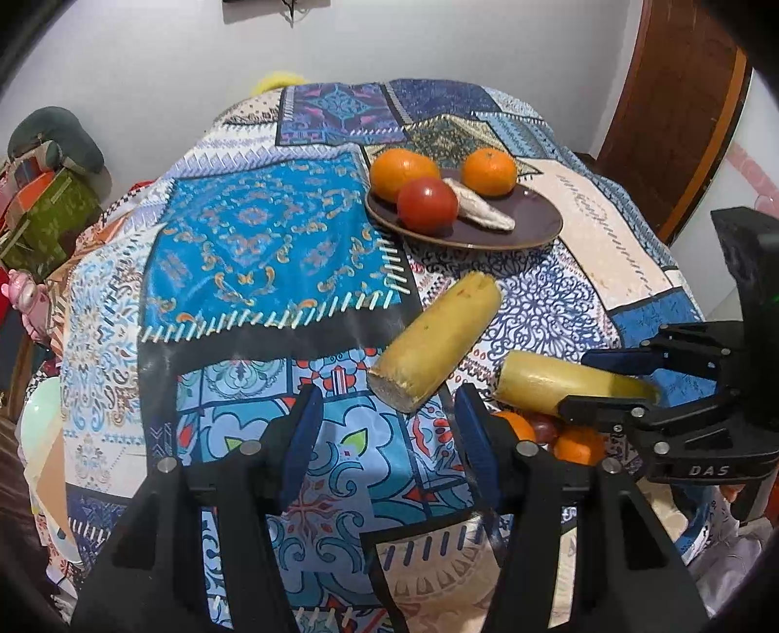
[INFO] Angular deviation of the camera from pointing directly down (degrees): 33°
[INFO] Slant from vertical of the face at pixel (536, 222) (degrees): 58°
